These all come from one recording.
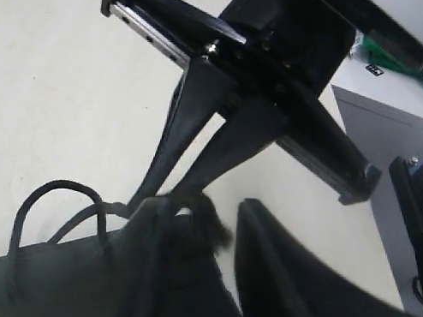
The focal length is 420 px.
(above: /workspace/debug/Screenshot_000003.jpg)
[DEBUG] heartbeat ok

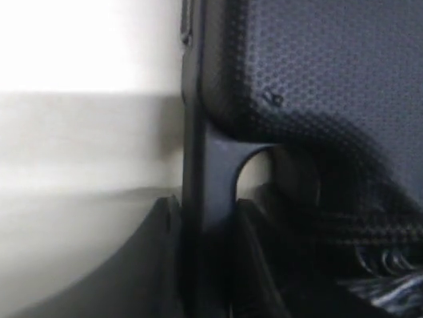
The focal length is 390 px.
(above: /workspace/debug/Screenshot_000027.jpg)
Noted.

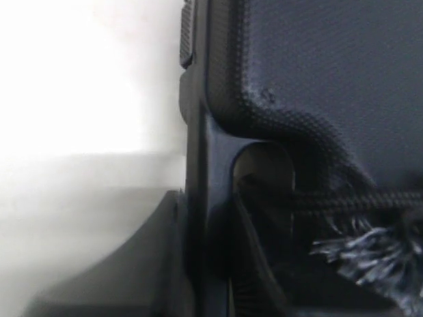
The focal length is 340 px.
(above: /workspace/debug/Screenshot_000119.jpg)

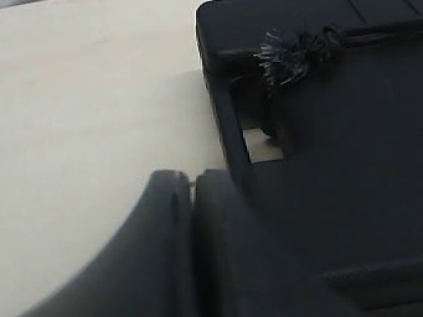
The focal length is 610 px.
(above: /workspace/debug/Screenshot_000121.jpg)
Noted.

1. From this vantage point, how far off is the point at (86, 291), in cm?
7.5 centimetres
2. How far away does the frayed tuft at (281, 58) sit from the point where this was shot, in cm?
37.2 centimetres
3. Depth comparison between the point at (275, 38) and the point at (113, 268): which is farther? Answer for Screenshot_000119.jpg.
The point at (275, 38)
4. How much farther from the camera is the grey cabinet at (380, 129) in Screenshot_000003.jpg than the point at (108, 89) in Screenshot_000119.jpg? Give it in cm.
80.7 centimetres
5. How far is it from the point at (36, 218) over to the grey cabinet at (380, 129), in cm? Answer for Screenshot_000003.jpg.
82.0 centimetres
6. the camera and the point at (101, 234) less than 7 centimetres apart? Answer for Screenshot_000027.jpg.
No
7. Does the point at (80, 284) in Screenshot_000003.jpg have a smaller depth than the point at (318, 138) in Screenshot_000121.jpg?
Yes
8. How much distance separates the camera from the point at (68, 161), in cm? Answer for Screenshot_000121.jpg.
43.4 centimetres
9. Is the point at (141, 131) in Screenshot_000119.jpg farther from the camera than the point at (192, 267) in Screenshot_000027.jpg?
Yes
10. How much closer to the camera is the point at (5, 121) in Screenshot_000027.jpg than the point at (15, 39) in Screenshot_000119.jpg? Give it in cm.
4.0 centimetres
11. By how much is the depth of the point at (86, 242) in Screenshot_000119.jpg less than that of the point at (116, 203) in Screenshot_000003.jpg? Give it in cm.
25.4 centimetres
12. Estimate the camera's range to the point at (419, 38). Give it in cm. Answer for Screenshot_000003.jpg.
17.2 centimetres
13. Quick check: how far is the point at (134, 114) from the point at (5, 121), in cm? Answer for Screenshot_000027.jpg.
4.1 centimetres
